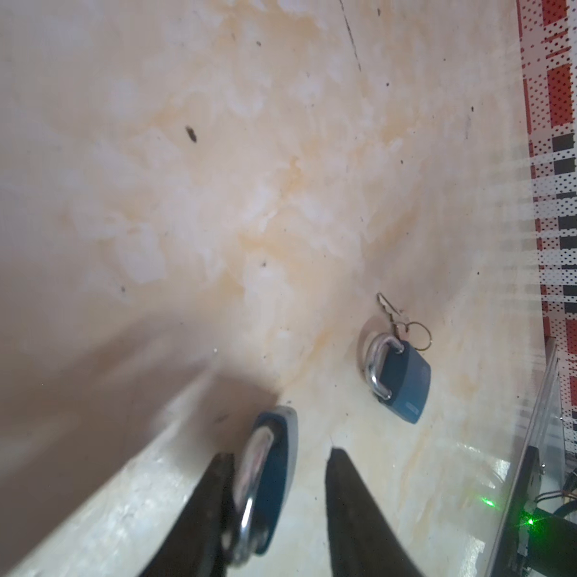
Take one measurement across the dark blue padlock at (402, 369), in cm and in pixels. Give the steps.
Physical size: about 3.6 cm
Edges: (380, 401), (416, 350)
Size in the image = sqrt((416 - 380)^2 + (401 - 350)^2) = 62 px
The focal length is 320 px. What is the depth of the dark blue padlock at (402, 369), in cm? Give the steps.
Depth = focal length * physical size / size in the image = 320 * 3.6 / 62 = 18.6 cm
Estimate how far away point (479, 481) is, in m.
0.318
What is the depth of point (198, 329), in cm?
11.4
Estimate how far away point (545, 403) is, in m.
0.514
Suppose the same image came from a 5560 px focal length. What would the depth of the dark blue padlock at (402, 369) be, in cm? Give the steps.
Depth = focal length * physical size / size in the image = 5560 * 3.6 / 62 = 322.8 cm
